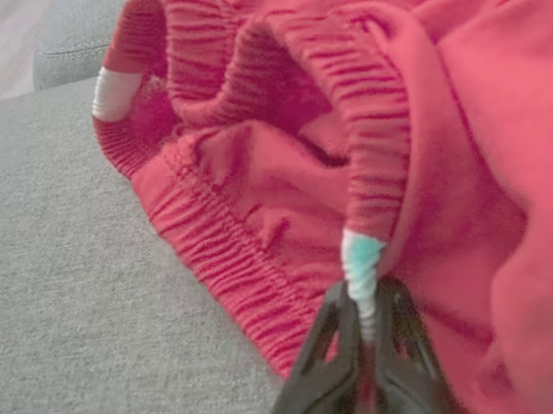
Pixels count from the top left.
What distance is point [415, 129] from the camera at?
9.3 centimetres
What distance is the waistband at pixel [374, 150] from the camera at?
9.5 centimetres
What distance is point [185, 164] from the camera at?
13.9 centimetres
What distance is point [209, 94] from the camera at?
14.4 centimetres
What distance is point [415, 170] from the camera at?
9.2 centimetres
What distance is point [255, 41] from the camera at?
12.2 centimetres
